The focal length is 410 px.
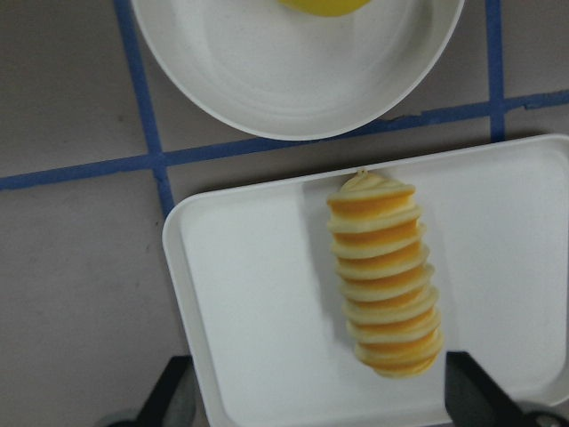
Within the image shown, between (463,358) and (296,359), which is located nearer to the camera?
(463,358)

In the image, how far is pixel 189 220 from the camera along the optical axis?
303 millimetres

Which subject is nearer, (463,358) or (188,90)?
(463,358)

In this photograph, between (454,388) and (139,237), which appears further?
(139,237)

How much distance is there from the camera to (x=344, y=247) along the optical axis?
27.0cm

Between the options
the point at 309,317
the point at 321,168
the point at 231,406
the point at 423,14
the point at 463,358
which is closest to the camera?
the point at 463,358

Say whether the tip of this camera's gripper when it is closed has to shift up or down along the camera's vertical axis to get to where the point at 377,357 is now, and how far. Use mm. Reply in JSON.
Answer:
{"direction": "down", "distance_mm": 39}

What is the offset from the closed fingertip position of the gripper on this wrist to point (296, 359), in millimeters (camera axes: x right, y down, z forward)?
(-4, 61, 175)

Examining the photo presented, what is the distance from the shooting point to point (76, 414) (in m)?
0.35

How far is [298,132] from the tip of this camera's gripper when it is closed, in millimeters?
151

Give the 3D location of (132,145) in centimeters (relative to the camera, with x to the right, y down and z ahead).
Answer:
(-10.8, -4.8, 29.1)

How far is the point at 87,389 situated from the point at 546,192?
39.2cm

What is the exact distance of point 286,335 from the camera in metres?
0.33

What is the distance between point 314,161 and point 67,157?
17.6 centimetres

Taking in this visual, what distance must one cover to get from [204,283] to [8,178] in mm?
160

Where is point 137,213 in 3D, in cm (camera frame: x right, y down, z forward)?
(-11.0, 0.0, 30.5)

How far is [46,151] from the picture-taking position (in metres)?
0.29

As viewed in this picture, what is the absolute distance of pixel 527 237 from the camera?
11.92 inches

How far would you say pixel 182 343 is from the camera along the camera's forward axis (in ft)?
1.10

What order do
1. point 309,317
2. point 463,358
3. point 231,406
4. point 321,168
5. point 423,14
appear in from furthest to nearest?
point 231,406 → point 309,317 → point 321,168 → point 423,14 → point 463,358

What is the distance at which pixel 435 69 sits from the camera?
27.5cm

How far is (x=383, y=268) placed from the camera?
26.1 cm

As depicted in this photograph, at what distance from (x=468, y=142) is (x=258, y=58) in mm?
156

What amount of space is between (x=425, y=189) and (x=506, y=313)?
0.397ft

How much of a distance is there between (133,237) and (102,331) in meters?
0.09

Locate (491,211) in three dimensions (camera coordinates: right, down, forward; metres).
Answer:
(0.148, -0.002, 0.298)

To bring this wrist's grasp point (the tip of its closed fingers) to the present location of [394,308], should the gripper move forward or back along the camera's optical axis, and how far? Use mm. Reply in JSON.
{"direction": "forward", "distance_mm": 111}
